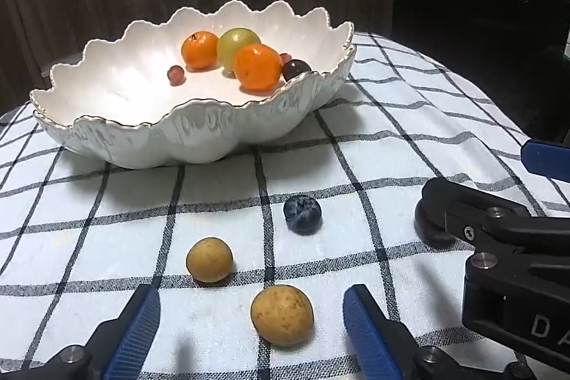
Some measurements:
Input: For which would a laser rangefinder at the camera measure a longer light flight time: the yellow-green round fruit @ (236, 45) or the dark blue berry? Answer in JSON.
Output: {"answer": "the yellow-green round fruit"}
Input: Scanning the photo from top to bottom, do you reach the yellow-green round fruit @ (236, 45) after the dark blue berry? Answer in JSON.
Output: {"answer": "no"}
